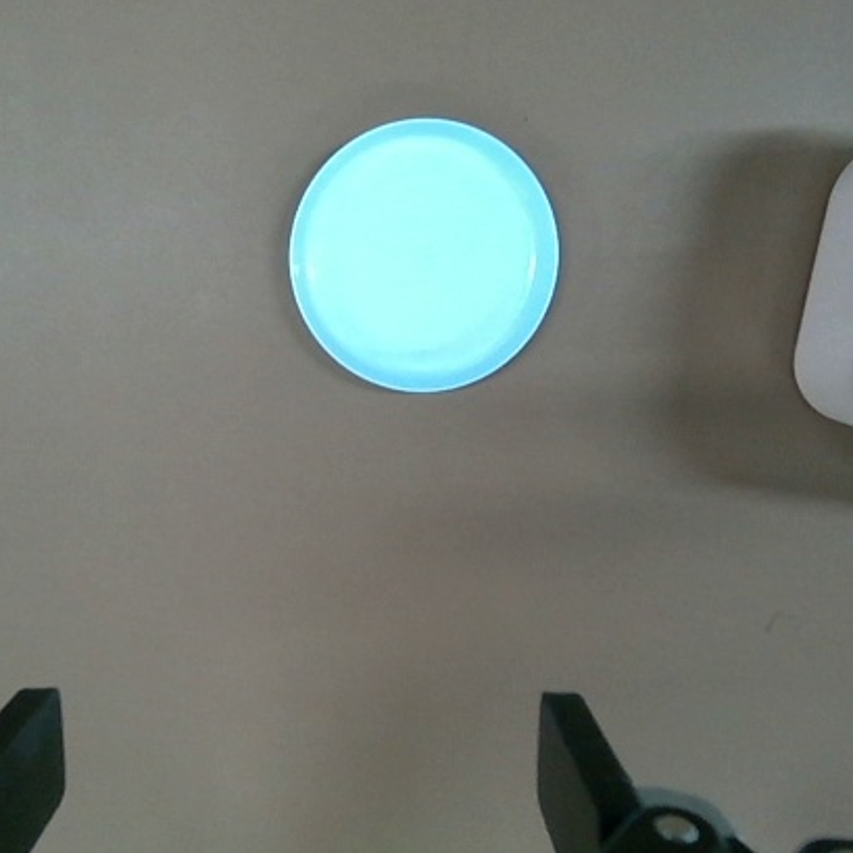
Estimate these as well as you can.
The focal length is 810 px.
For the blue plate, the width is nineteen centimetres.
